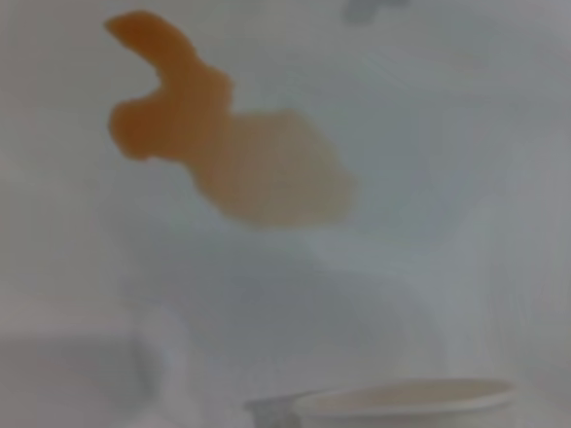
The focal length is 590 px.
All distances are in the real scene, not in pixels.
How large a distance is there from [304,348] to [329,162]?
8.6 centimetres

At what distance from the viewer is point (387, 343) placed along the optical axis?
0.813 feet

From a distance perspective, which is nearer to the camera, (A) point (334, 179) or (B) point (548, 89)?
(A) point (334, 179)

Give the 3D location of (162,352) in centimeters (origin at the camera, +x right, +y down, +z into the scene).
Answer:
(-4.7, 5.3, 22.5)

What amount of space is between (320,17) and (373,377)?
6.95 inches

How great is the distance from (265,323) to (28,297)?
0.090m

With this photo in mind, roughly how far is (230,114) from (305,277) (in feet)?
0.269

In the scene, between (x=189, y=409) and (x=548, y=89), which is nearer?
(x=189, y=409)

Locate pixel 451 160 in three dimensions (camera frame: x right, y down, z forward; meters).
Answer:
(0.080, -0.026, 0.289)

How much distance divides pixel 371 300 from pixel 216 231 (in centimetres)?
7.2

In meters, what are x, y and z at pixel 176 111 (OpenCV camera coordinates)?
(-0.048, -0.045, 0.262)

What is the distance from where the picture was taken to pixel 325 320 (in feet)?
0.802

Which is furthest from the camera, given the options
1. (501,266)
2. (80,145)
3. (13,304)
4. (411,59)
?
(411,59)

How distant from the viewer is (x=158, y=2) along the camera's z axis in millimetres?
280

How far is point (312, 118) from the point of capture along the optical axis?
27.8cm

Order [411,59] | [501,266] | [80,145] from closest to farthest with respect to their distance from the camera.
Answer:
[80,145], [501,266], [411,59]

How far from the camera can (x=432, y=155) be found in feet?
0.941

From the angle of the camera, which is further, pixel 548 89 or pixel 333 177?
pixel 548 89

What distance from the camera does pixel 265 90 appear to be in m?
0.277

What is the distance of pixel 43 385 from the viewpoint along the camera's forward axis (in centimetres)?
21.1

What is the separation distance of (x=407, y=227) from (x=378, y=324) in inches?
1.89

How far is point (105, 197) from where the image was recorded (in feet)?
0.791

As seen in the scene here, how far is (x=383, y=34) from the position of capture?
1.003 feet
